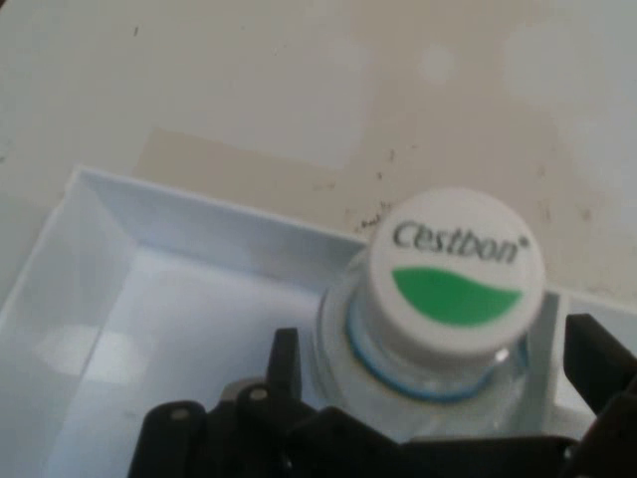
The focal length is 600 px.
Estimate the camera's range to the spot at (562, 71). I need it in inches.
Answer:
Looks like 14.0 in.
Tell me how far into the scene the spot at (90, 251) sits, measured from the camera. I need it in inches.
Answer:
It's roughly 10.5 in from the lens.
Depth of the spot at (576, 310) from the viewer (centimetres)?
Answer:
Close to 22.7 cm.
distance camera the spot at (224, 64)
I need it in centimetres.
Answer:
Maybe 36.4 cm.
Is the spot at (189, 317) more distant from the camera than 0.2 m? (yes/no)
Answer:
Yes.
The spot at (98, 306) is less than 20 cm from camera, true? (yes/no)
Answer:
No.
